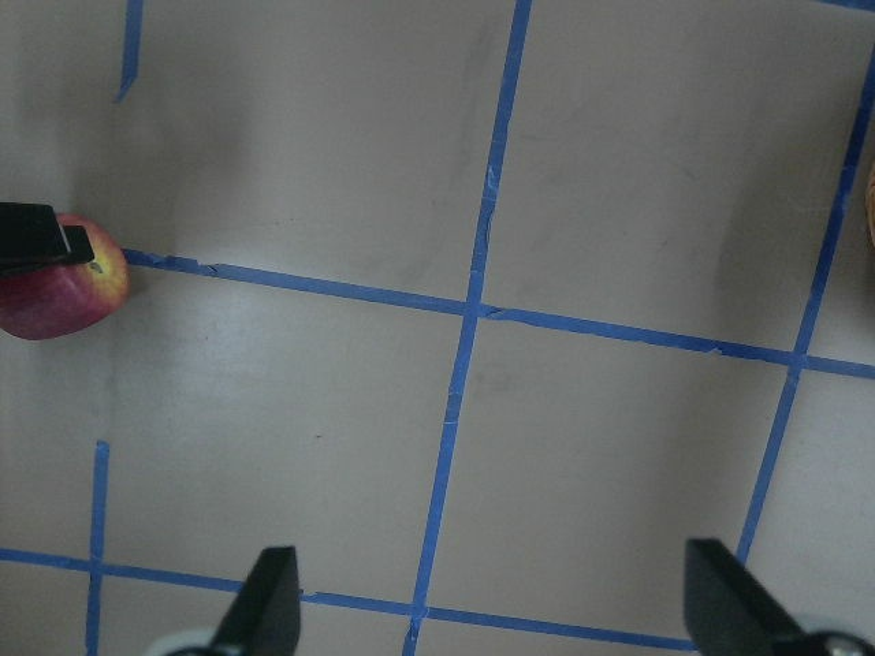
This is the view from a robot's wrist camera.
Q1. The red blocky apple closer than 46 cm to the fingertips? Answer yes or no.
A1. Yes

